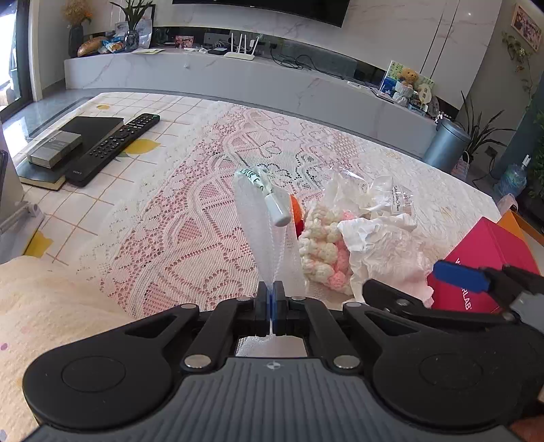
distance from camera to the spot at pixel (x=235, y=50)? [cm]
145.8

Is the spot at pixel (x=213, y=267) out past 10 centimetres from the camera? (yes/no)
Yes.

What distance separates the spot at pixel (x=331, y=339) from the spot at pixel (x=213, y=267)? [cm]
19.0

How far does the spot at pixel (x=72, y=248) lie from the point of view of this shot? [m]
0.213

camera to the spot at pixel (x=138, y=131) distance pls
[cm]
36.7

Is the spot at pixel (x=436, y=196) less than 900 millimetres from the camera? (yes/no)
Yes.

